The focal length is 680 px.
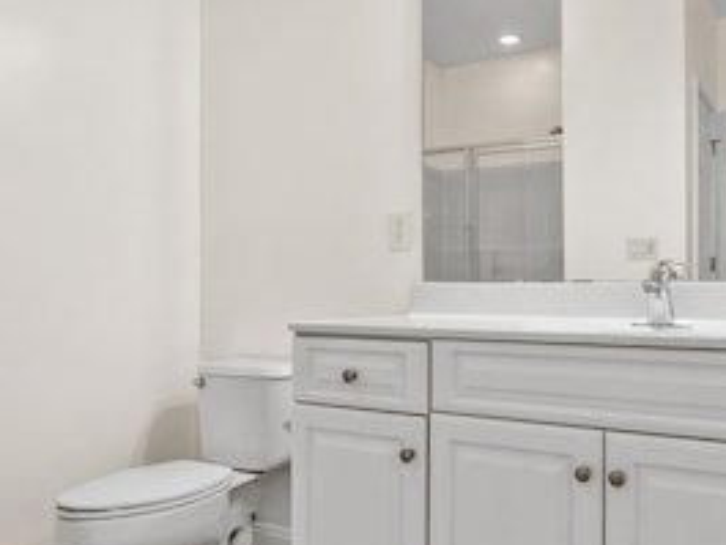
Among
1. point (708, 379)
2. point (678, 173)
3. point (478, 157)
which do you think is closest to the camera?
point (708, 379)

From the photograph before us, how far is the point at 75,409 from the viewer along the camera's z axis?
7.40ft

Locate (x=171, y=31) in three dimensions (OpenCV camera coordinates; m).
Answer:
(-0.62, -0.82, 2.54)

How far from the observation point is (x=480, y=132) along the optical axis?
1929 millimetres

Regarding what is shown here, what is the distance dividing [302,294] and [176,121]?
776 millimetres

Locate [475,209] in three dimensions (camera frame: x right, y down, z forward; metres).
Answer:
(0.34, -0.18, 1.93)

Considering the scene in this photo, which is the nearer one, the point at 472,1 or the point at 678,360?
the point at 678,360

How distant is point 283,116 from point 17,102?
2.42ft

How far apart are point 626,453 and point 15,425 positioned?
68.4 inches

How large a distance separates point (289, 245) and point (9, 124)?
2.72 feet

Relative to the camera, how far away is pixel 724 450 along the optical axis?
40.2 inches

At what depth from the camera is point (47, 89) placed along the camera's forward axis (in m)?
2.21

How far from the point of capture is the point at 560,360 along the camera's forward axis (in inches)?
48.1

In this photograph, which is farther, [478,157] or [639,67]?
[478,157]

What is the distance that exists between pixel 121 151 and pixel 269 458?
110 centimetres

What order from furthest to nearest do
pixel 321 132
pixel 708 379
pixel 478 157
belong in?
pixel 321 132 → pixel 478 157 → pixel 708 379

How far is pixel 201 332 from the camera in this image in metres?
2.59

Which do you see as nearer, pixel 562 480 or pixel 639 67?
pixel 562 480

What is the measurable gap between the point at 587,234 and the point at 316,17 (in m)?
1.17

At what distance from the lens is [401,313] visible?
2.06 m

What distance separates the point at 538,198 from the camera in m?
1.81

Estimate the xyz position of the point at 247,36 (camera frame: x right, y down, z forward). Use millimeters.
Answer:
(-358, -798, 2466)

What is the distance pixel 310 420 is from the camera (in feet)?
5.19
